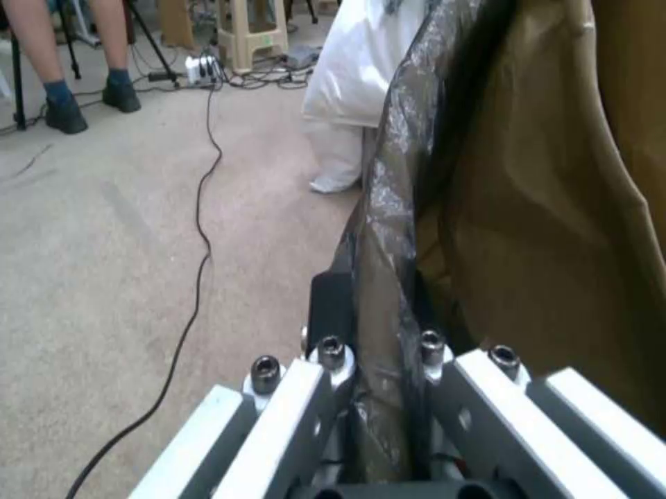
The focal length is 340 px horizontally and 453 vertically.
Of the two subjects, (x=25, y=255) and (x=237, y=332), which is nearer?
(x=237, y=332)

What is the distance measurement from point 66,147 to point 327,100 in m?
1.103

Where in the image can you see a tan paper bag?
[556, 207]

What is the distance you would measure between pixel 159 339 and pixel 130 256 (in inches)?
10.84

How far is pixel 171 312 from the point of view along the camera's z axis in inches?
29.83

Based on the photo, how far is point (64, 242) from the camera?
3.018 ft

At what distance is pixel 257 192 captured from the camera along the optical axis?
1103 millimetres

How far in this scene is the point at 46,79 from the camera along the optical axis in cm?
135.1

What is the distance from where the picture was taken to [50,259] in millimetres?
875

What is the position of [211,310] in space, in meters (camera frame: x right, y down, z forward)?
(-0.271, 0.097, 0.764)

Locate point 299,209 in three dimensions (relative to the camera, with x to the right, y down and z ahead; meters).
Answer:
(-0.101, -0.097, 1.033)

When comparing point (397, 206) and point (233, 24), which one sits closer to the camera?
point (397, 206)

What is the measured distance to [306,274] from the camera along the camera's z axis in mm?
838

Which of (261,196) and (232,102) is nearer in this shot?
(261,196)

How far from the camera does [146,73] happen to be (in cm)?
199.1

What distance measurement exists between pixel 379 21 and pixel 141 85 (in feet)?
5.179

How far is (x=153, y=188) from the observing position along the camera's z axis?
111.5 centimetres

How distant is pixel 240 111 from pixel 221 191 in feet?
1.907
